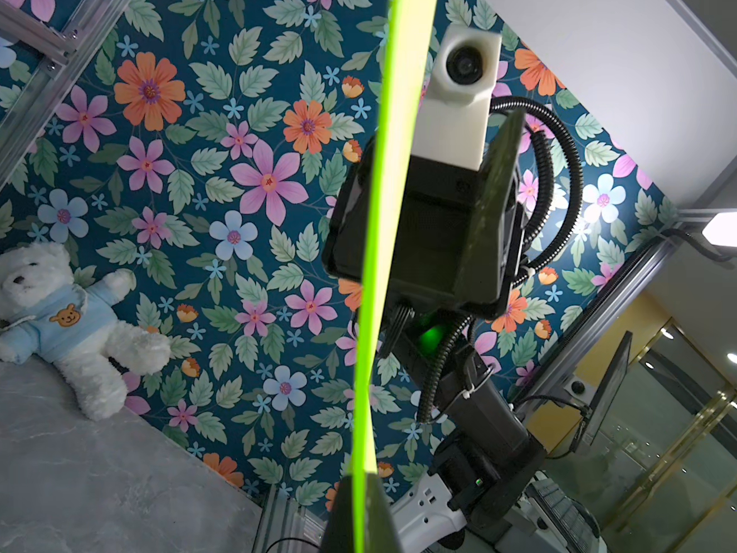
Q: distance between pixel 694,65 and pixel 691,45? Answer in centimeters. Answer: 3.5
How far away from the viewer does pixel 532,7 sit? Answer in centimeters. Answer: 68.3
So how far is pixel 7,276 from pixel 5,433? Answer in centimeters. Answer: 24.2
